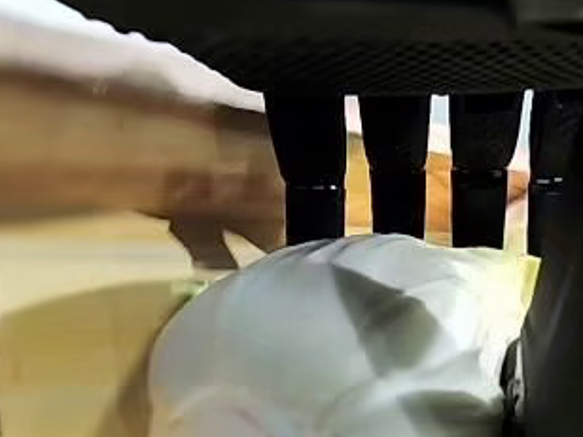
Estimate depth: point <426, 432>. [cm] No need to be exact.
7 cm
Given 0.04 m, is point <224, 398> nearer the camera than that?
No
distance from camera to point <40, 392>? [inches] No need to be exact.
5 in
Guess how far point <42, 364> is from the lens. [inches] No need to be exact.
5 in
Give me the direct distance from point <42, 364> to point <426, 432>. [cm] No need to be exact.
8 cm
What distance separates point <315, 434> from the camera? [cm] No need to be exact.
7 cm
